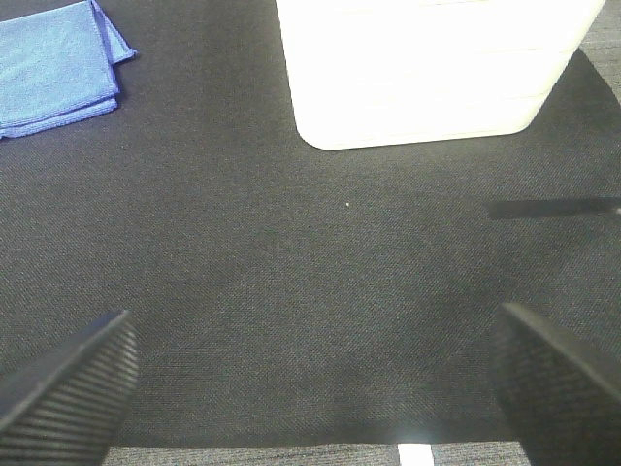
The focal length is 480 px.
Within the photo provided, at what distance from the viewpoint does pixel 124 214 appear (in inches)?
15.89

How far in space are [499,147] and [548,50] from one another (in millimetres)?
105

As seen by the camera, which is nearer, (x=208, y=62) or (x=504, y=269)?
(x=504, y=269)

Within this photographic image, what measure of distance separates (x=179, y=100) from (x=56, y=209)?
154 millimetres

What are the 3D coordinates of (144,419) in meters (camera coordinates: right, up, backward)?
(-0.107, -0.131, -0.314)

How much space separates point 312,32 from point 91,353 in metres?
0.274

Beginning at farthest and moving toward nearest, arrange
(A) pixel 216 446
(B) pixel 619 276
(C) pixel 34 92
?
(C) pixel 34 92 → (B) pixel 619 276 → (A) pixel 216 446

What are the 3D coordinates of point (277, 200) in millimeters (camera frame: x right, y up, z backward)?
(-29, 13, -411)

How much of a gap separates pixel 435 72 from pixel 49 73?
14.87 inches

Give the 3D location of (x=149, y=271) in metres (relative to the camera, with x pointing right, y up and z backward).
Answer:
(-0.123, -0.042, -0.374)

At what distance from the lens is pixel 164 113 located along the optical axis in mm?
469

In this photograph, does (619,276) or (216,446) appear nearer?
(216,446)

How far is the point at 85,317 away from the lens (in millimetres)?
353

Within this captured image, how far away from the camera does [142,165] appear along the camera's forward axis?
1.421 feet

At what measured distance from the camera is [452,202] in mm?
406

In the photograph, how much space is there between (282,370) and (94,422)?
249 millimetres

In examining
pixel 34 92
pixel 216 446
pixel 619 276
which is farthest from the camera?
pixel 34 92

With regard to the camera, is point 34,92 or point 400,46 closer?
point 400,46

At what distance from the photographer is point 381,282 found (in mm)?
367

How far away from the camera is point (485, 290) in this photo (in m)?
0.360

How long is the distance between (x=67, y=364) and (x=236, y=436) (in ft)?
0.819

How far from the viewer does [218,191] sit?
0.417m

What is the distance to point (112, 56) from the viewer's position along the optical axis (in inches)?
20.06
